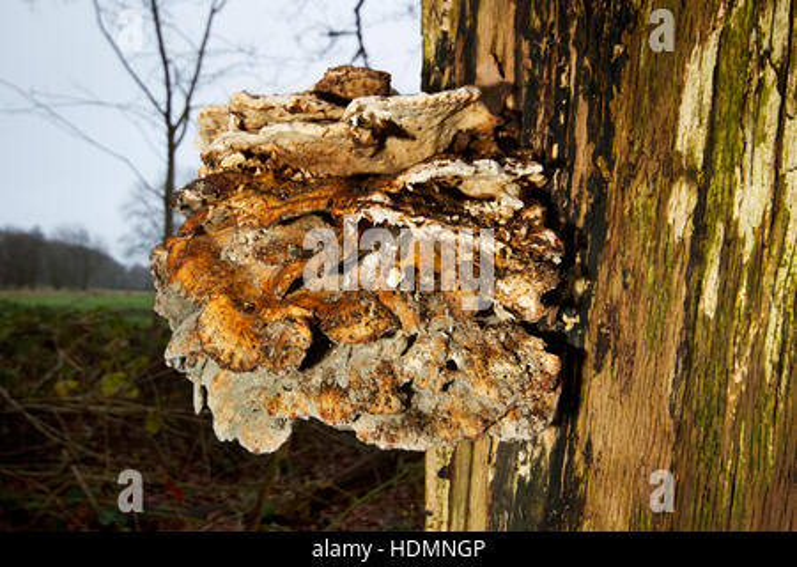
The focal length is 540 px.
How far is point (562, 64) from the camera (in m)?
0.267
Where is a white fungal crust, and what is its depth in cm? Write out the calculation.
Pixel: (362, 326)
Edges: (177, 199), (557, 358)
Span in the image = sqrt((557 - 177)^2 + (358 - 199)^2) = 412 px
Physical span ≈ 20.0 cm
Depth = focal length * physical span / span in the image = 540 * 20.0 / 412 = 26.2 cm
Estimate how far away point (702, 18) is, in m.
0.236
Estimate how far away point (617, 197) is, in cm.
25.9
